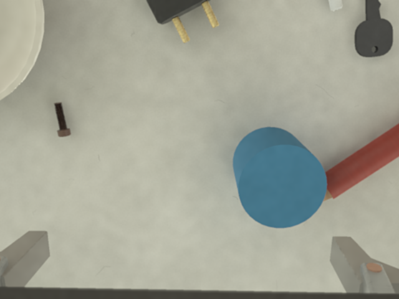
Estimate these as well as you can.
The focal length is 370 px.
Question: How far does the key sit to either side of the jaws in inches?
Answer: 4.1 in to the right.

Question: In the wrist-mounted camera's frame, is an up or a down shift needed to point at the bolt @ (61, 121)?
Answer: Up.

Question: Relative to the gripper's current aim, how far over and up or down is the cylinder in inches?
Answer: 1.7 in to the right, 0.2 in up.

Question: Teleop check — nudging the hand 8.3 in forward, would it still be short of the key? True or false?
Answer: False.

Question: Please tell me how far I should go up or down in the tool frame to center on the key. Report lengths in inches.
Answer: 3.2 in up.

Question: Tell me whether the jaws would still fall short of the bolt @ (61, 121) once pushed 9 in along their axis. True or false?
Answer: False.

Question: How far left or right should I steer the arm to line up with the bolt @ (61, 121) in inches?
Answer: 3.4 in to the left.

